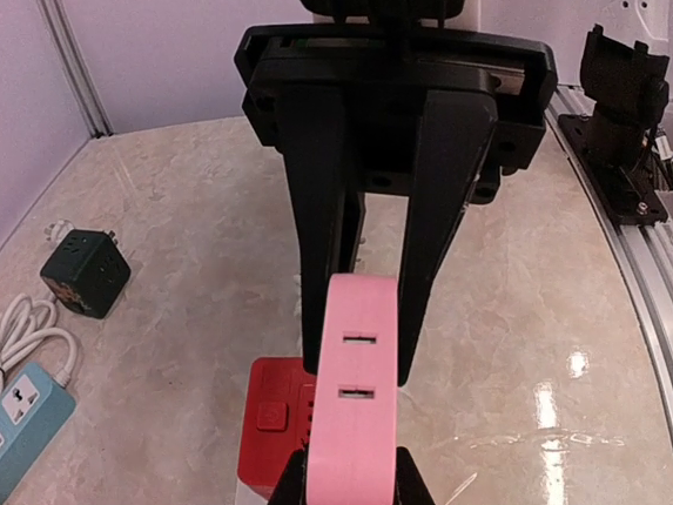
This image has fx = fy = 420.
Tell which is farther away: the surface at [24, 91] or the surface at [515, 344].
the surface at [24, 91]
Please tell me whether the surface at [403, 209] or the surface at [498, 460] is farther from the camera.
the surface at [403, 209]
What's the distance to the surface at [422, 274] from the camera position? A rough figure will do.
0.10 metres
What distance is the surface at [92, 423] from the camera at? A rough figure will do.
0.26 metres
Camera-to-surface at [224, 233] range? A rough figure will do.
0.39 metres
